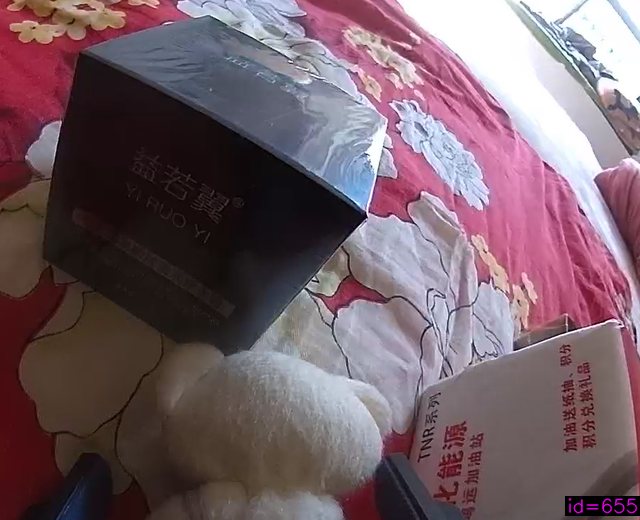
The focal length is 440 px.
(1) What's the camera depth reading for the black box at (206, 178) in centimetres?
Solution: The estimated depth of the black box at (206, 178) from the camera is 9.3 cm.
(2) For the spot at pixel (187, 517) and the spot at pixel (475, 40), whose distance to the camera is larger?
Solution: Measured from the camera, the farther of the spot at pixel (187, 517) and the spot at pixel (475, 40) is the spot at pixel (475, 40).
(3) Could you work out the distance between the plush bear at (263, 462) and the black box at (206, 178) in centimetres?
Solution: Measured point to point, the plush bear at (263, 462) and the black box at (206, 178) are 6.2 cm apart.
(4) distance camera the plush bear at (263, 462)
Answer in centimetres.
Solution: From the lens, the plush bear at (263, 462) is about 8.5 cm away.
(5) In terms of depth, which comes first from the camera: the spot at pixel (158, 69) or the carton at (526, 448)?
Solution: Looking at the spot at pixel (158, 69) and the carton at (526, 448), what sits nearer the lens is the spot at pixel (158, 69).
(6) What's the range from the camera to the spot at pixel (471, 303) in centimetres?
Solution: The spot at pixel (471, 303) is at a depth of 21.9 cm.
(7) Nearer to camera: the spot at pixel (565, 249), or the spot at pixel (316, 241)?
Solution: Between the spot at pixel (565, 249) and the spot at pixel (316, 241), the one more in the foreground is the spot at pixel (316, 241).
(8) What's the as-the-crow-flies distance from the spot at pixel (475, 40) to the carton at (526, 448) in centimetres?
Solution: Measured in 3D, the distance from the spot at pixel (475, 40) to the carton at (526, 448) is 101.5 cm.
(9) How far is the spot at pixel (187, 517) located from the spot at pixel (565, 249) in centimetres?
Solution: The distance from the spot at pixel (187, 517) to the spot at pixel (565, 249) is 44.5 cm.
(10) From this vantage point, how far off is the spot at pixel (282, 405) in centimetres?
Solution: The range from the camera to the spot at pixel (282, 405) is 9.2 cm.
